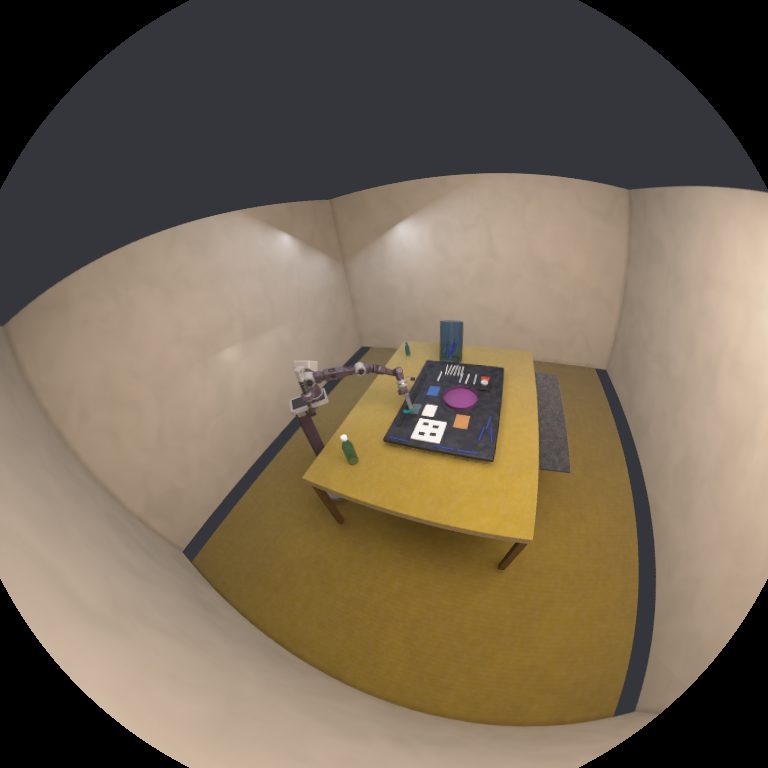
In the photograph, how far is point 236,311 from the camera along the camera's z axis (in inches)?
85.96

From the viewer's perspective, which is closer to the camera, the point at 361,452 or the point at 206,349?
the point at 361,452

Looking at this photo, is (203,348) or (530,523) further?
(203,348)

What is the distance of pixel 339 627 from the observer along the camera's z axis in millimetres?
1176

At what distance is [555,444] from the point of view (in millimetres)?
1321

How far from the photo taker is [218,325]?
202.5 cm

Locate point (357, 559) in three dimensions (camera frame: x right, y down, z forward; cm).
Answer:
(-19.7, 130.3, 161.6)

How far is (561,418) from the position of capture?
1470 millimetres

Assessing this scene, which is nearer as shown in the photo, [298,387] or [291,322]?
[291,322]

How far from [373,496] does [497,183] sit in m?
3.326

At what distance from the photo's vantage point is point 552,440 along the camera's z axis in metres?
1.351

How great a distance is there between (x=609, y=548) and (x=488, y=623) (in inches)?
42.79

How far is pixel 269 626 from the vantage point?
1155mm

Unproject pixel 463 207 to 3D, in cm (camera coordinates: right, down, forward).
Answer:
(95.4, -211.8, 251.3)

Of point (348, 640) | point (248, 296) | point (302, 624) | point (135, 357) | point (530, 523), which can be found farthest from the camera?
point (248, 296)

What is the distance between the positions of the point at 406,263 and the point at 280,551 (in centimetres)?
358.8

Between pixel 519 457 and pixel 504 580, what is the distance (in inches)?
36.15

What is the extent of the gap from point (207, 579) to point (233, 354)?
215.1 cm

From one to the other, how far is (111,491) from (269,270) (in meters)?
2.645

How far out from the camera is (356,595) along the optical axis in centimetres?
137.7

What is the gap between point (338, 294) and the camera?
3.661 metres

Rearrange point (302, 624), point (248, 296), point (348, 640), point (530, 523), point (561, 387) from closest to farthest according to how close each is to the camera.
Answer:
point (530, 523)
point (348, 640)
point (302, 624)
point (248, 296)
point (561, 387)

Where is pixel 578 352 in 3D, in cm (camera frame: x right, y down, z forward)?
(270.8, -43.8, 288.9)
